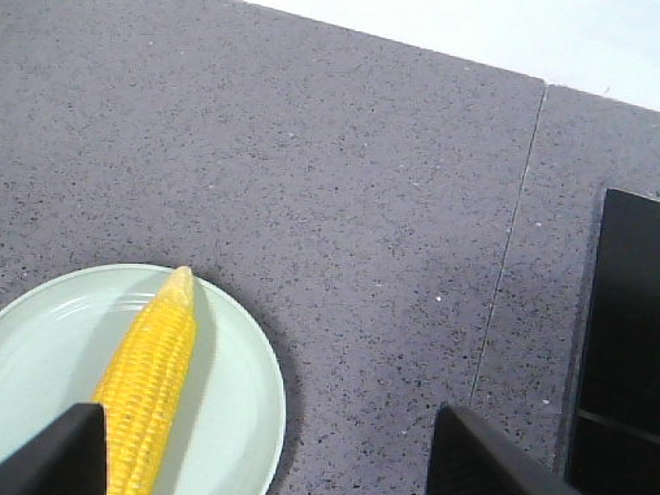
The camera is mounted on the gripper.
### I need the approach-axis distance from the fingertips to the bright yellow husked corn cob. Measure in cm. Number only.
20.0

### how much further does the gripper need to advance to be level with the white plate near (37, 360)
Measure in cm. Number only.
25.2

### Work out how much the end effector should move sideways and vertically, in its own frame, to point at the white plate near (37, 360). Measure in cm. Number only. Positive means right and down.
(-14.3, 10.9)

